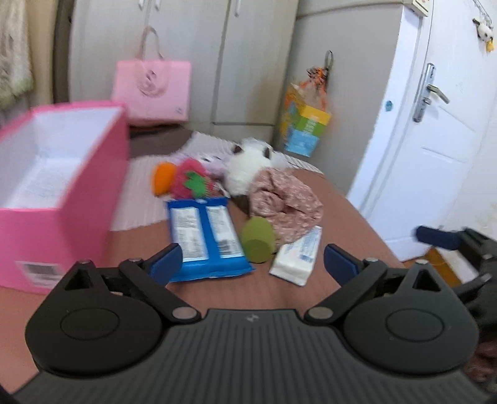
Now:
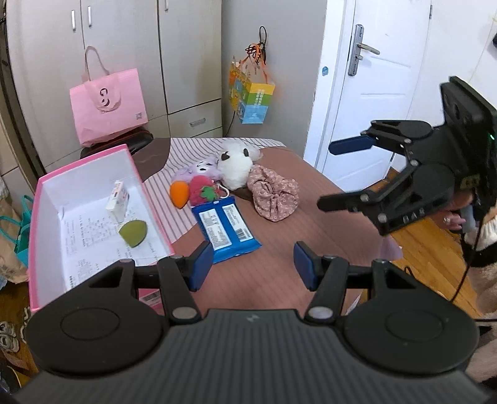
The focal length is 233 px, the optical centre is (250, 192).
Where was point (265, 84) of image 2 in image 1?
[320, 111]
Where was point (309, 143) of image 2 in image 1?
[354, 189]
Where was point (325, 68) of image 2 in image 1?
[389, 103]
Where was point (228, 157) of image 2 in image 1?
[241, 151]
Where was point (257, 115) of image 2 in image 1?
[304, 145]
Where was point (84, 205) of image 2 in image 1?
[66, 158]
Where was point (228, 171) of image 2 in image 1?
[235, 168]
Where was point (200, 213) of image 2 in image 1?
[174, 209]
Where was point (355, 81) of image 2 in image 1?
[418, 130]
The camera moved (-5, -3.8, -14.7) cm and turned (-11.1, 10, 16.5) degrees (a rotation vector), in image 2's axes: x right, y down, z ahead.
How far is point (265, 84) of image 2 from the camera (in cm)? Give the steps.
Match in image 1: (320, 111)
Lens distortion: too large to triangulate
Depth by eye ≈ 84.4 cm
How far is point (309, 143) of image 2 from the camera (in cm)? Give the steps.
Match in image 1: (354, 189)
Lens distortion: too large to triangulate
Depth by eye ≈ 90.4 cm
